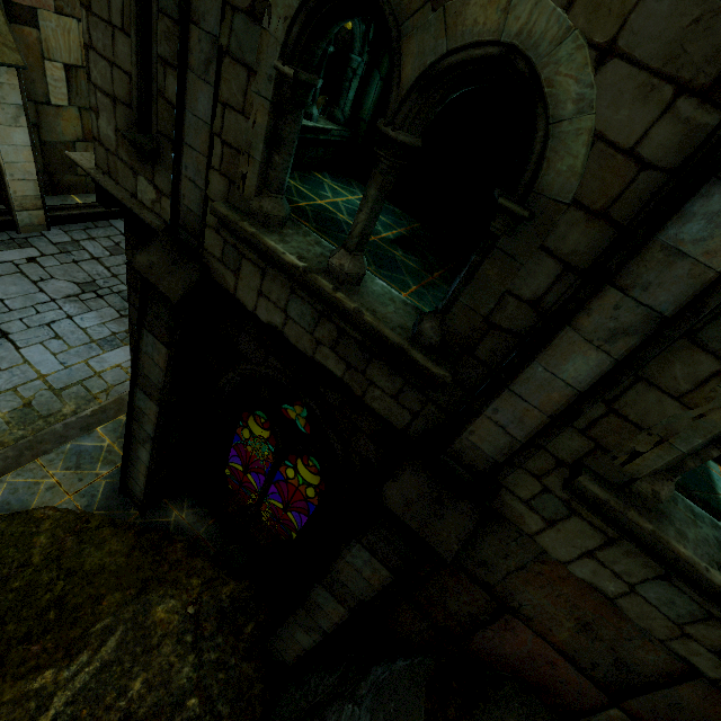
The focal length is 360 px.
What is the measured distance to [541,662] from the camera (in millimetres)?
3561

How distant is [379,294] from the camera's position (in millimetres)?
3264

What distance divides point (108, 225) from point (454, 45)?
14638 millimetres

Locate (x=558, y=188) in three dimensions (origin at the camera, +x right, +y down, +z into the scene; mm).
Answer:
(1132, -984, 2064)

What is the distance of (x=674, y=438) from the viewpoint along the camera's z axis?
2.28 meters

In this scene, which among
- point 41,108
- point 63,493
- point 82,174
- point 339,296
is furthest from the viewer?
point 82,174

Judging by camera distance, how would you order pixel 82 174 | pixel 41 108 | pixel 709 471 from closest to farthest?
1. pixel 709 471
2. pixel 41 108
3. pixel 82 174

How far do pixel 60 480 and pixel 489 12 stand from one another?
29.0 feet

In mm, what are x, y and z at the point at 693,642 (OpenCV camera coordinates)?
(2572, 2180, 2785)

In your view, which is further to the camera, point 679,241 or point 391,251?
point 391,251

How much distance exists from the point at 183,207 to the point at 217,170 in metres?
0.78

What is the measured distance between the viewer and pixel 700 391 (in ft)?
6.93

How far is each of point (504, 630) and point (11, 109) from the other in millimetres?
14824

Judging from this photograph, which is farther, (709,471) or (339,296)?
(709,471)

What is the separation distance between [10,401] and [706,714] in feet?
37.3

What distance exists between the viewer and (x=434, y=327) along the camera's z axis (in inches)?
111

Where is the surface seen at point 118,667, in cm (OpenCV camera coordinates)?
(-338, 429, 504)

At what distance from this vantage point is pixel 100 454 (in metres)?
7.23

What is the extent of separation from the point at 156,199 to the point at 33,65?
34.1ft

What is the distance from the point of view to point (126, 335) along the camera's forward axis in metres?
9.84

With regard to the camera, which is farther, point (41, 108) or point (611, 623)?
point (41, 108)

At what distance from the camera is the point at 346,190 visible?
313 inches

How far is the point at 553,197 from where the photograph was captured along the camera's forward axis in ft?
6.86
